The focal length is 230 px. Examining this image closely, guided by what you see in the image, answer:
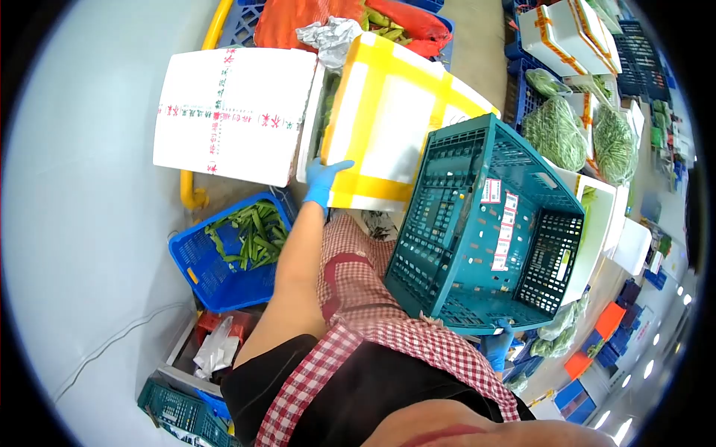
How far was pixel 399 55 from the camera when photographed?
438 millimetres

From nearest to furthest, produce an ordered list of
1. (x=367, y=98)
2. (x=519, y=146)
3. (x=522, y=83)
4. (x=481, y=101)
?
1. (x=519, y=146)
2. (x=367, y=98)
3. (x=481, y=101)
4. (x=522, y=83)

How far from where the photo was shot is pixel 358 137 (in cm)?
50.7

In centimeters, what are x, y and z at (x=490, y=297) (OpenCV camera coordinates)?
(45.9, 25.5, 63.9)

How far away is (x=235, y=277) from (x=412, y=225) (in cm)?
117.6

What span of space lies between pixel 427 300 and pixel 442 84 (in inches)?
21.63

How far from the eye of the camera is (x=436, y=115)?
570mm

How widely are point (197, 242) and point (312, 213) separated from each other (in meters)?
1.038

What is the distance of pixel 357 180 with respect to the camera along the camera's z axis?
55.2 cm

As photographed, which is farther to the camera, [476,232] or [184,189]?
[184,189]

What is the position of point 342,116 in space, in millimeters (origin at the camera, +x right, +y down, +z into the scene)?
(-24, -238, 483)

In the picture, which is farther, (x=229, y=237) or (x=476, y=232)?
(x=229, y=237)

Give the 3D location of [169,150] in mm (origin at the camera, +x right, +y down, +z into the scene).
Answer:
(-681, -262, 615)

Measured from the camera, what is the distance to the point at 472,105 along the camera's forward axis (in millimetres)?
579

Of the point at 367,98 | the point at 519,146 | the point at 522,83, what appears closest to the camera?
the point at 519,146

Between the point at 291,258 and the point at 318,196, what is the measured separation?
15.8cm

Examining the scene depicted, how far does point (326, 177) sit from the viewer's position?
0.507 metres

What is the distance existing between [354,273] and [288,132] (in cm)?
45.4

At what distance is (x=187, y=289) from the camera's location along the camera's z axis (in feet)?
4.040

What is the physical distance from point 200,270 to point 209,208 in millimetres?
376

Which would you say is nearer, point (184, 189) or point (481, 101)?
point (481, 101)

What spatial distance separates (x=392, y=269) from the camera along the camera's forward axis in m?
0.524

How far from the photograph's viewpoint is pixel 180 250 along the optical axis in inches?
37.27
